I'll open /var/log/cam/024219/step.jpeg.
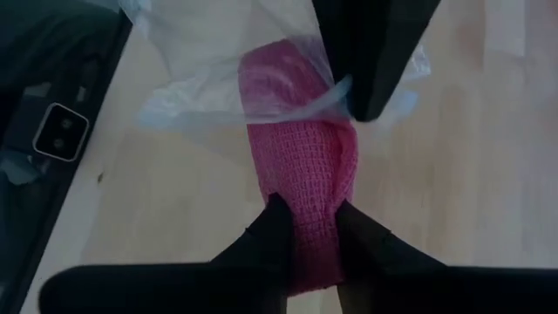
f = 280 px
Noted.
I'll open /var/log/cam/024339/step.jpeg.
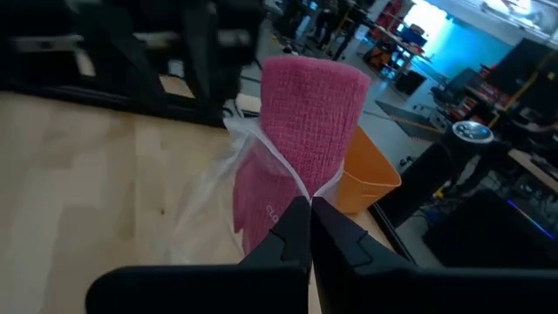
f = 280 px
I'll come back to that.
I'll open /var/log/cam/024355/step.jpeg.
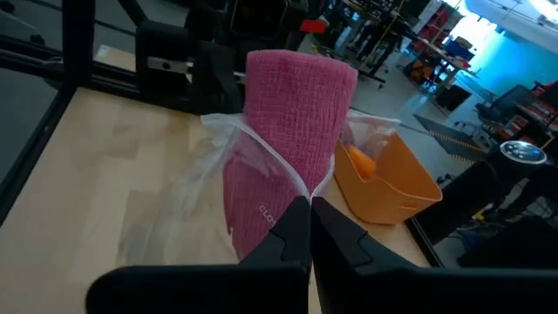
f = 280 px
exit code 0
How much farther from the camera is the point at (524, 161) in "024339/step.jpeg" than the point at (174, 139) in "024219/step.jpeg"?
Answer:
168.6 centimeters.
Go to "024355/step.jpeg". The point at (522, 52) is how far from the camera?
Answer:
Roughly 431.7 centimeters.
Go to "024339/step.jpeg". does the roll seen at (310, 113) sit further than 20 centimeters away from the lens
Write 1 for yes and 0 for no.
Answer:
0
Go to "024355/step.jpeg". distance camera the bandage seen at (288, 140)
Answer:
Roughly 12.1 centimeters.
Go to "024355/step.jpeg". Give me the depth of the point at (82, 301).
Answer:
Roughly 29.9 centimeters.
